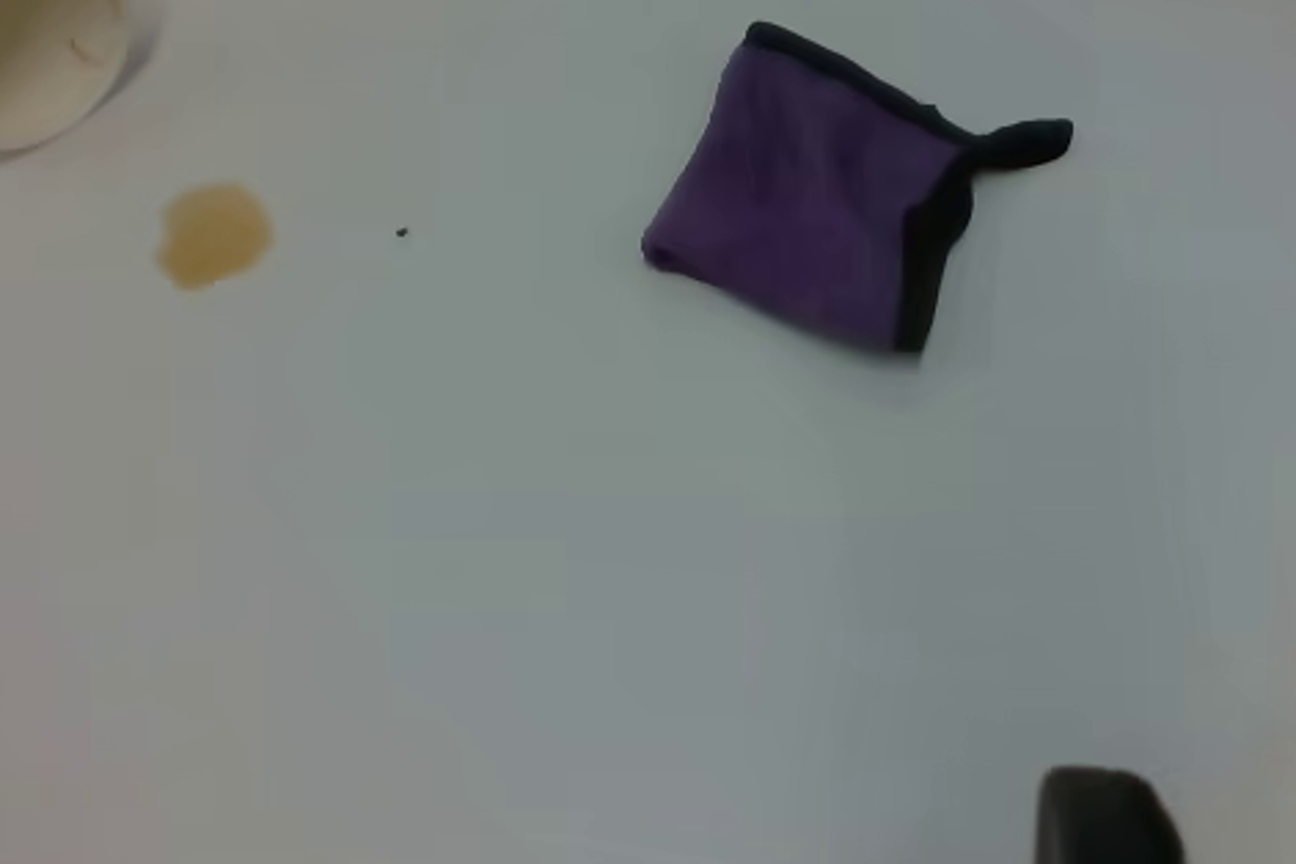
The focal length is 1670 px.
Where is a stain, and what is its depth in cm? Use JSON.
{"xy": [213, 227], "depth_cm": 59.8}
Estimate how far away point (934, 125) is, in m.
0.619
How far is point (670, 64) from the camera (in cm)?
63.9
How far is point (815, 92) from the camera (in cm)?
62.1
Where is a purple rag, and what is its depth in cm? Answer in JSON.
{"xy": [818, 204], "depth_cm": 59.6}
